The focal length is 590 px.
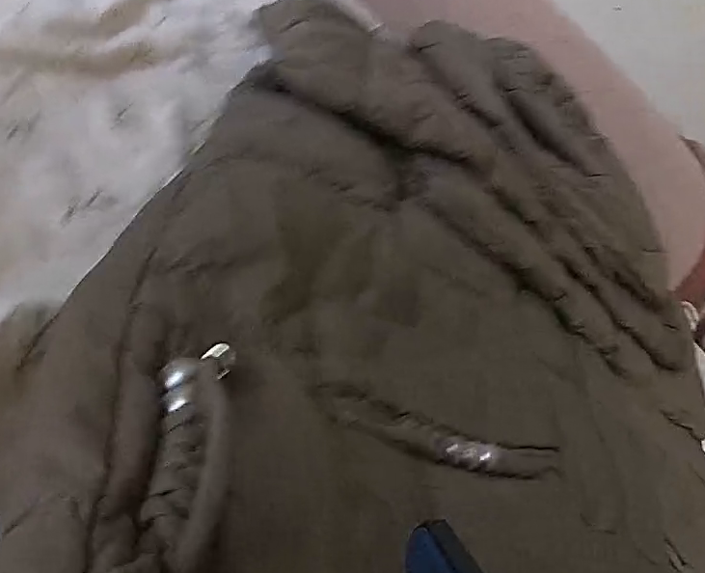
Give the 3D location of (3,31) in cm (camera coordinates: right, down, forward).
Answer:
(-15.5, -12.9, 22.8)

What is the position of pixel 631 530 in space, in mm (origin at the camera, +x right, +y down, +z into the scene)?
(150, 115, 264)

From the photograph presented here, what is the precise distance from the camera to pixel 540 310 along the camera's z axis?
35.8 cm

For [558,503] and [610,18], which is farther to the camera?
[610,18]

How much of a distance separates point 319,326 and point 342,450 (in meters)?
0.05

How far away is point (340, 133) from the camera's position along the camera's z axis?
0.30 metres

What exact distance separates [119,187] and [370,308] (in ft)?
0.36

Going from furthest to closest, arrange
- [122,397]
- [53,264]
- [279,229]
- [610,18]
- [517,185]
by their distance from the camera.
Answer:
[610,18] → [517,185] → [279,229] → [53,264] → [122,397]

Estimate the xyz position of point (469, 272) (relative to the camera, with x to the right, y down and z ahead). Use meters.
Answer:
(0.061, -0.008, 0.306)

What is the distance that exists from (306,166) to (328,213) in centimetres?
3.0

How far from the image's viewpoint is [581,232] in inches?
15.63

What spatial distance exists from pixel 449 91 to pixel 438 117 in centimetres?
6.3

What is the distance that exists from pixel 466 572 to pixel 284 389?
0.09 metres

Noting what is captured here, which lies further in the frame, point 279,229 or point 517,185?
point 517,185

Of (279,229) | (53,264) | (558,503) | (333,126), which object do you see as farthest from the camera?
(333,126)

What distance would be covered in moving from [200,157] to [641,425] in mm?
335

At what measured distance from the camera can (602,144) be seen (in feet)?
1.73

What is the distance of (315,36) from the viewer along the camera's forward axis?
0.34 m

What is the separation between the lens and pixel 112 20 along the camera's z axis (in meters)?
0.30

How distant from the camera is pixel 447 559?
9.0cm

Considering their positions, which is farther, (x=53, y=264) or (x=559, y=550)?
(x=559, y=550)

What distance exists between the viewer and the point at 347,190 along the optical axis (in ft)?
0.89

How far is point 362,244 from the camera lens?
0.812 ft
